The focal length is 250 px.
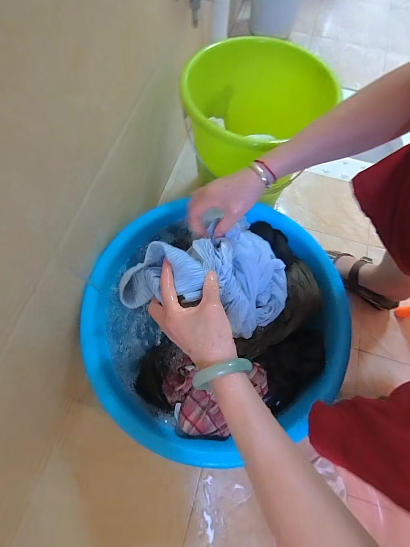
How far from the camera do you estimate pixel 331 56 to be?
39.59 inches

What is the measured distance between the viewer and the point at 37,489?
512mm

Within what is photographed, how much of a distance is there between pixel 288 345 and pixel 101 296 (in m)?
0.38

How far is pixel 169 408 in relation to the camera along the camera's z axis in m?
0.45

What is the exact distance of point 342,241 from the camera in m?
0.71

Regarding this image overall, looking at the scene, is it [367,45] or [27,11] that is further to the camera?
[367,45]

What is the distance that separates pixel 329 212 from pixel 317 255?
0.30m

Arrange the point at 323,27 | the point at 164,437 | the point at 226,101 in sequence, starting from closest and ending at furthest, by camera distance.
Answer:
the point at 164,437
the point at 226,101
the point at 323,27

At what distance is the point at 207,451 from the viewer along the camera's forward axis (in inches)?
15.86

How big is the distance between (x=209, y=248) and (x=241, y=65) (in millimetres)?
485

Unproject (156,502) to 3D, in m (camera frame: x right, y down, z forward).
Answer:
(-0.099, 0.473, 0.522)

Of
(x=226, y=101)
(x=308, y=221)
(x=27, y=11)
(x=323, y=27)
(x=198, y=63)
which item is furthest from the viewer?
(x=323, y=27)

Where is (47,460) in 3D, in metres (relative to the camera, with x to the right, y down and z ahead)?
(-0.328, 0.389, 0.526)

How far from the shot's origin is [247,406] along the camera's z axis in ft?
0.78

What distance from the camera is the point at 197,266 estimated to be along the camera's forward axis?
12.88 inches

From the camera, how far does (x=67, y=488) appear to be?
522 mm

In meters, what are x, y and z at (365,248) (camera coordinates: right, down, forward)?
(0.447, -0.070, 0.704)

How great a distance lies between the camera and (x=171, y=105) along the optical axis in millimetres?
687

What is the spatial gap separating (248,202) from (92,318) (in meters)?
0.36

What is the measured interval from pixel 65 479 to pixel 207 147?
0.74 metres

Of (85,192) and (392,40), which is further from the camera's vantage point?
(392,40)

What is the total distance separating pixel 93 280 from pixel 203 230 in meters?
0.25

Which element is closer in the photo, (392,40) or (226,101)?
(226,101)
